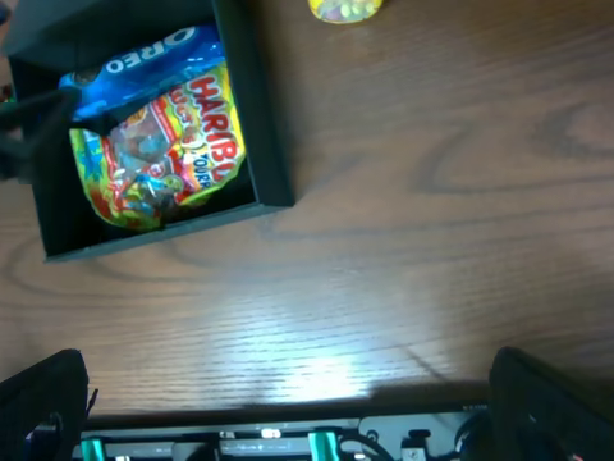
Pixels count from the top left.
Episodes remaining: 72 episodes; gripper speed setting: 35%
How far back from the lens is the spot at pixel <229, 154>? Answer: 34.4 cm.
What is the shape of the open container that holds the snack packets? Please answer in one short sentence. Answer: The open container is rectangular.
I'm checking: the spot at pixel <522, 272> further than 65 cm from the camera? Answer: No.
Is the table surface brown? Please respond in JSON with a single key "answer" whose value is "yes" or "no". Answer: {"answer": "yes"}
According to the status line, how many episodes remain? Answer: 72 episodes
please estimate depth for the Oreo packet seen at <140, 64> Answer: 34.1 cm.
Under 60 cm from the camera, the spot at pixel <477, 304>? Answer: Yes.
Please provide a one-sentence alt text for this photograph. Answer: A view from above of a wooden surface with an open dark box containing packaged snacks near the upper left.
